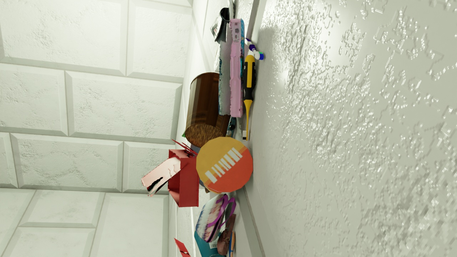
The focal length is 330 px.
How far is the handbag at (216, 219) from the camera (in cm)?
85.3
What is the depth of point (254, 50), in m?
0.77
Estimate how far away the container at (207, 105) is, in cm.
86.3
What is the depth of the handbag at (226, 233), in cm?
84.5
